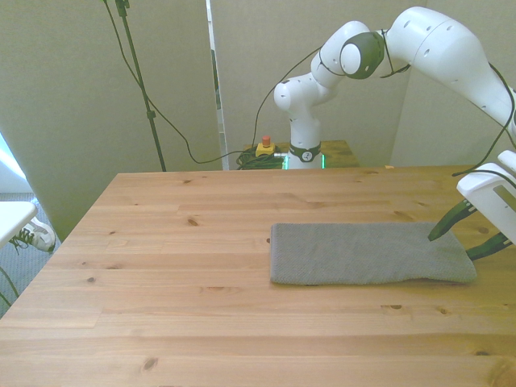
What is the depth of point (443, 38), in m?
0.617
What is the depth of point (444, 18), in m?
0.630
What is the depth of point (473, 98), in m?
0.674
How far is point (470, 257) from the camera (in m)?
0.614
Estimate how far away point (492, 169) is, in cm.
52.9
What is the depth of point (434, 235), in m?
0.603
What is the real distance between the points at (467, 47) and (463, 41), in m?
0.014
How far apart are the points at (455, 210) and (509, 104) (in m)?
0.263
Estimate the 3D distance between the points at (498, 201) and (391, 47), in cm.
40.3
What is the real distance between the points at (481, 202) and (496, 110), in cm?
24.1
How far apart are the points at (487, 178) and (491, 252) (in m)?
0.172
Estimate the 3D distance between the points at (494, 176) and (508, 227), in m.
0.118
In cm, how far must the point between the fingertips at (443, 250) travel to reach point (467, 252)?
4.8
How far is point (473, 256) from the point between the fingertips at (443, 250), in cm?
5.3
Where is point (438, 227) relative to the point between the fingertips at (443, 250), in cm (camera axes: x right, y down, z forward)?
-2.4, -4.7, -2.1
